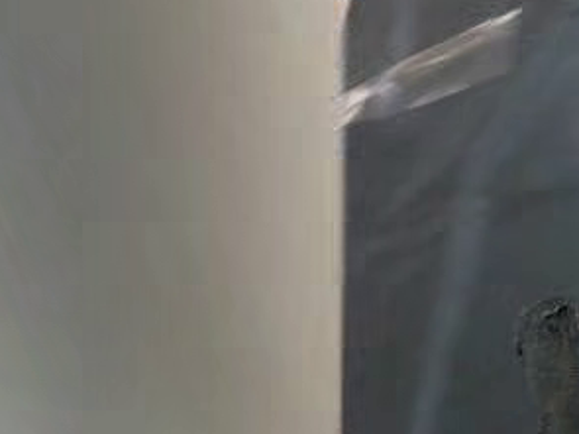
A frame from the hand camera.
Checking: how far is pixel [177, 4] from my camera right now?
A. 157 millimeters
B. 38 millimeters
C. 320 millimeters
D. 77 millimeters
B. 38 millimeters
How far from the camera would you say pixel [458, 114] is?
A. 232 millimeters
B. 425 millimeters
B. 425 millimeters
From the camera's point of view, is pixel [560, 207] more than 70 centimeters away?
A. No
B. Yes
A. No
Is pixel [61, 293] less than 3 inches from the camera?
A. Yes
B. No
A. Yes
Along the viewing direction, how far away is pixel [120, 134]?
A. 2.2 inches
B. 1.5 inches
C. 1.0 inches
B. 1.5 inches
